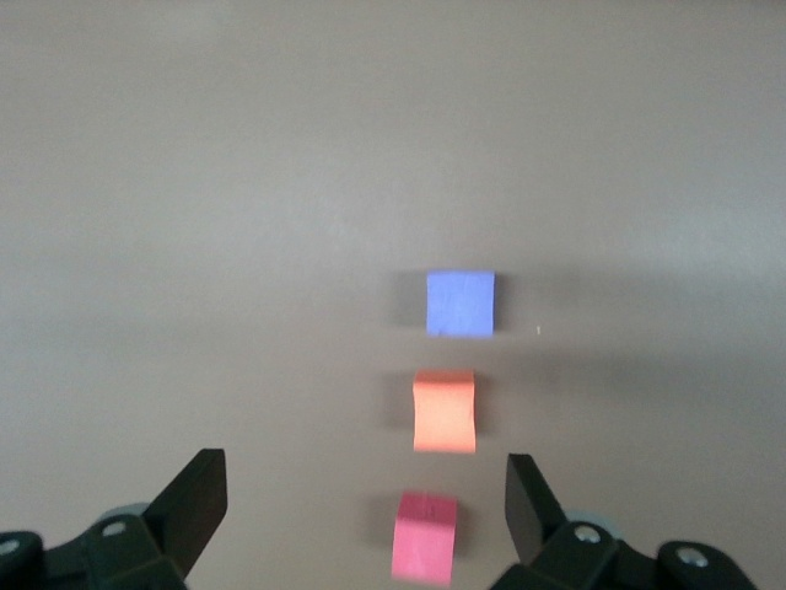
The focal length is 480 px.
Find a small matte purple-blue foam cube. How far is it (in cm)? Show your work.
Location: (459, 310)
Edge pixels: (428, 302), (493, 304)
Span in pixels = sqrt((493 - 428)^2 + (304 - 302)^2) = 65 px
Real span ≈ 6.0 cm
Distance = focal length * real span / span in pixels = 480 * 6.0 / 65 = 44.3 cm
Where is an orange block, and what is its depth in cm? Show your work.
Location: (443, 392)
Edge pixels: (415, 411), (473, 411)
Span in pixels = 473 - 415 = 58 px
Real span ≈ 5.5 cm
Distance = focal length * real span / span in pixels = 480 * 5.5 / 58 = 45.5 cm
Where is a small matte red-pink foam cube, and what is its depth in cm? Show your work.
Location: (424, 535)
Edge pixels: (395, 536), (454, 541)
Span in pixels = sqrt((454 - 395)^2 + (541 - 536)^2) = 59 px
Real span ≈ 5.8 cm
Distance = focal length * real span / span in pixels = 480 * 5.8 / 59 = 47.2 cm
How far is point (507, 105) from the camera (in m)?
0.472
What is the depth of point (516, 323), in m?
0.492
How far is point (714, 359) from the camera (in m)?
0.469
